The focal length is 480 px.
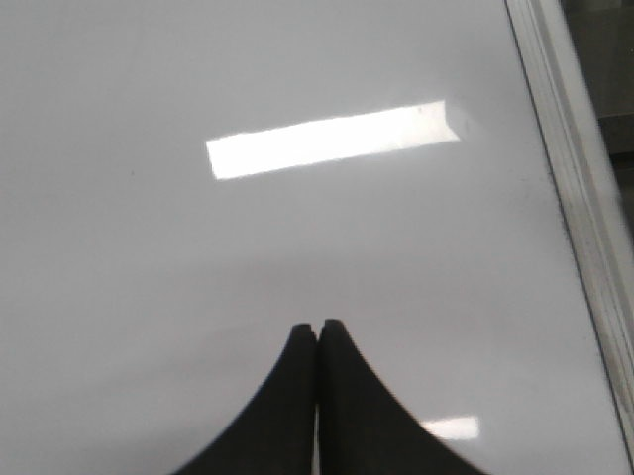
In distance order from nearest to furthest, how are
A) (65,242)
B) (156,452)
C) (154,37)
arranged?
(156,452) < (65,242) < (154,37)

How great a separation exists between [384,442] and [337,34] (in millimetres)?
185

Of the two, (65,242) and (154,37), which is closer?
(65,242)

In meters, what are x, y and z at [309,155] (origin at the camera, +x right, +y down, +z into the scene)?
(-0.005, -0.029, 0.198)

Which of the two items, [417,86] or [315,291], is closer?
[315,291]

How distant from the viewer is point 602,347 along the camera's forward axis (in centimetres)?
17.0

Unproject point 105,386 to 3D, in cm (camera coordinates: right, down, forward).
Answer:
(-7.8, 5.8, 17.8)

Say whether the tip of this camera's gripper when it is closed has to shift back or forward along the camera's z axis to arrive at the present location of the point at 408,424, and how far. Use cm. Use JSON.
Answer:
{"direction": "back", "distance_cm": 4.4}

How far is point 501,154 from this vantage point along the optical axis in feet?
0.634

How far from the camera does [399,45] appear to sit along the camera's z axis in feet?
0.690

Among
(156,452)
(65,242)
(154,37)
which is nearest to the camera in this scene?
(156,452)

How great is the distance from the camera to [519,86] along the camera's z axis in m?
0.201

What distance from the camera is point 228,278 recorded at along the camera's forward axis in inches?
7.33

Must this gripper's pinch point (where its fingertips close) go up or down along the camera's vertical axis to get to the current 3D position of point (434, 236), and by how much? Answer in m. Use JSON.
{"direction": "up", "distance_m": 0.028}

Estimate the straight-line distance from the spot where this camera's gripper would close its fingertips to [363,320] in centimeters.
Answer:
6.4

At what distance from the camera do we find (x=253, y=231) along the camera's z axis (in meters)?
0.191

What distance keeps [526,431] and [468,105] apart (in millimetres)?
124

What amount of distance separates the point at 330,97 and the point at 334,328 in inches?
4.81

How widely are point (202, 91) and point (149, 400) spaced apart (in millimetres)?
125

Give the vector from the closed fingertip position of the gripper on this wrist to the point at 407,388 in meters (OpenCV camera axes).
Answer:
(0.030, 0.025, 0.055)

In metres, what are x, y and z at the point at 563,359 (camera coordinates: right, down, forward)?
(0.085, 0.046, 0.171)

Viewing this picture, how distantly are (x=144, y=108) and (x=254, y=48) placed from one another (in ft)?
0.176

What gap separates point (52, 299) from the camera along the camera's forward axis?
0.187 m

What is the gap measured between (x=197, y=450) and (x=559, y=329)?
0.442ft

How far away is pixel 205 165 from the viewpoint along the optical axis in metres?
0.199

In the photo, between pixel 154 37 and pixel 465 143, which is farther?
pixel 154 37

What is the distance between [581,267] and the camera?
17.7 centimetres
